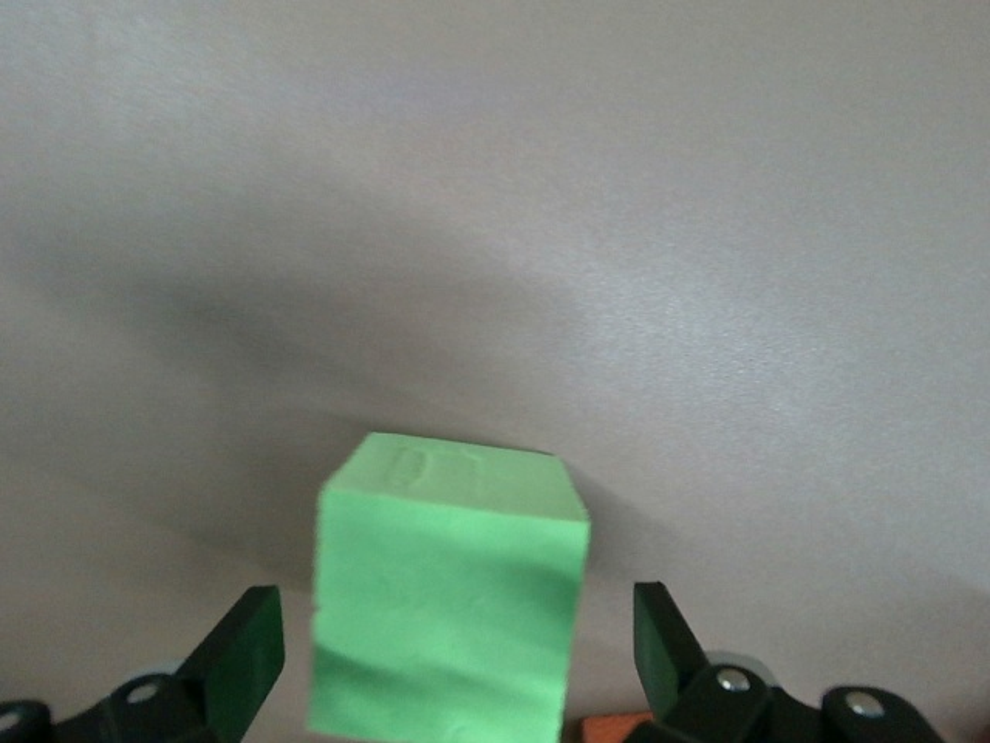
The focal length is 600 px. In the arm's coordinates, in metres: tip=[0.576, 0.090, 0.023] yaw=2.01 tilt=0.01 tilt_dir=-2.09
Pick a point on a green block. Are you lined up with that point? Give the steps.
Green block: at (452, 545)
Going straight down, the gripper lands at: (459, 591)
Offset right in the picture ≈ 0.000 m
Offset up in the picture ≈ 0.026 m
Picture right, in the arm's axes = (cos(yaw), sin(yaw)) = (cos(2.01), sin(2.01)) = (-0.425, 0.905)
Picture up, in the arm's axes = (-sin(yaw), cos(yaw)) = (-0.905, -0.425)
Move = offset right × picture right + offset up × picture up = 0.000 × (-0.425, 0.905) + 0.026 × (-0.905, -0.425) = (-0.024, -0.011) m
Goal = tip + move = (0.576, 0.090) + (-0.024, -0.011) = (0.552, 0.079) m
Length of the move = √((-0.024)² + (-0.011)²) = 0.026 m
Lined up (within 0.02 m)? 0.026 ≥ 0.02, so no
